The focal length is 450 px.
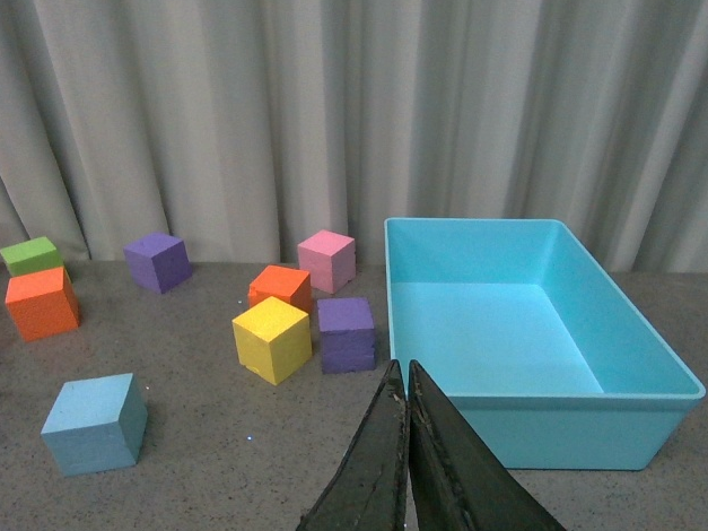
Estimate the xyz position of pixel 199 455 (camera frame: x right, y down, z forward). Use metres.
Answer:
(-0.141, 0.173, 0.405)

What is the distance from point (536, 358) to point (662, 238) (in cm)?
37.6

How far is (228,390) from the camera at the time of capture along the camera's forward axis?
476mm

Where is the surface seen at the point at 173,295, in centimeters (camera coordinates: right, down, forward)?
(-25.6, 4.3, 63.7)

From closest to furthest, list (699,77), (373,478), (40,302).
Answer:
(373,478) → (40,302) → (699,77)

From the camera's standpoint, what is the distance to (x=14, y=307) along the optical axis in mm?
525

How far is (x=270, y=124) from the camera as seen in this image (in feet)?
2.12

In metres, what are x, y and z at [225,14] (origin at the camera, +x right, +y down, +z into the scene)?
(-0.156, -0.305, 0.545)

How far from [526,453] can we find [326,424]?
0.18 metres

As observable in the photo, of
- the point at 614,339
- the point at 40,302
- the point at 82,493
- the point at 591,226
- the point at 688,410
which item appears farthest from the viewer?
the point at 591,226

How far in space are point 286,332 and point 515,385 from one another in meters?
0.25

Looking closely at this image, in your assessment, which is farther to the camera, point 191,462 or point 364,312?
point 364,312

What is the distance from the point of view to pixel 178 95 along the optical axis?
61.1cm

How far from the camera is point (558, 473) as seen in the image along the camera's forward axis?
1.263 ft

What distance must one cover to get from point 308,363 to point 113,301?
313 mm

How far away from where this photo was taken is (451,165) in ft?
2.28

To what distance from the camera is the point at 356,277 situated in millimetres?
689

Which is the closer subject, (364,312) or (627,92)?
(364,312)

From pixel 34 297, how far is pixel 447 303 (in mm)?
516

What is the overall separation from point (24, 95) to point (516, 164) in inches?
26.79

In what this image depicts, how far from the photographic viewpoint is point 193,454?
0.41 meters

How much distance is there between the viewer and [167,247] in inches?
24.69

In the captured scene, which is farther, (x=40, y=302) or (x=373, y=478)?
(x=40, y=302)
